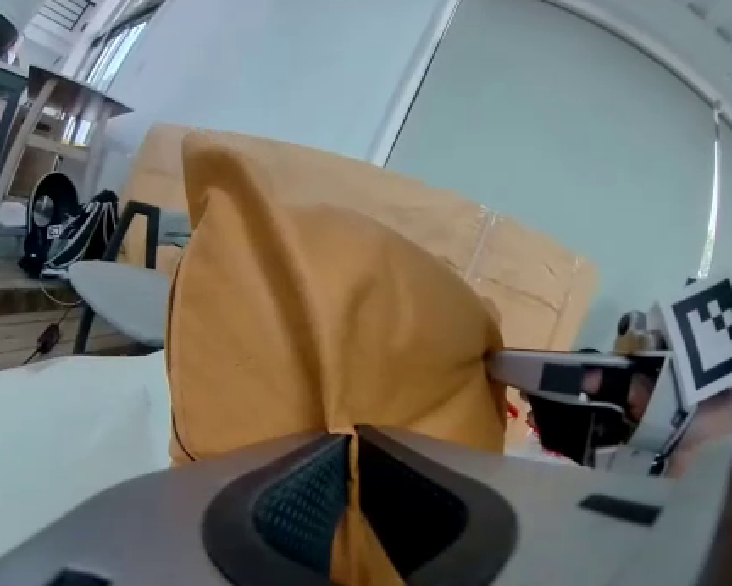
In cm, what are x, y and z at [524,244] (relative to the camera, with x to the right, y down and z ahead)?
(48.5, -14.7, 71.2)

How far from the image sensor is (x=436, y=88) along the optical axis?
0.95 metres

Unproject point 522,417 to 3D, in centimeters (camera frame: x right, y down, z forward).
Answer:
(40.2, 31.4, 56.1)

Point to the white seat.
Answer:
(5, 447)

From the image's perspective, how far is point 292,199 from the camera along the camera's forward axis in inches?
32.53

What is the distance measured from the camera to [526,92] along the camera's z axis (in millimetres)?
881

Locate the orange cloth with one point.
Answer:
[312, 312]

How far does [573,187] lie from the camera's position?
2.877 ft

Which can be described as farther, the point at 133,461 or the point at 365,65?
the point at 365,65

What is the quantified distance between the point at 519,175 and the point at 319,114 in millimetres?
834

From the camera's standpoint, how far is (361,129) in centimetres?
82.6

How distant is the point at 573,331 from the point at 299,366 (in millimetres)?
902

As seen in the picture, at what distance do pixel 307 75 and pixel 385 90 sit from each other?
0.36 m

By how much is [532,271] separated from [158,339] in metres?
0.95

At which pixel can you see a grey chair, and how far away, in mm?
(116, 295), 413 mm

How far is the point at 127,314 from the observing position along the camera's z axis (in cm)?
38.0

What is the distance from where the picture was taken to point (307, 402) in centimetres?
10.0

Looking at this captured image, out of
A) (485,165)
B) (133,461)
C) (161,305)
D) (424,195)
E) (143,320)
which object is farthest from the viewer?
(485,165)

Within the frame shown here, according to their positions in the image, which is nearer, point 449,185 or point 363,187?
point 363,187

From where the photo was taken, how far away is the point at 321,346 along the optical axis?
3.95 inches
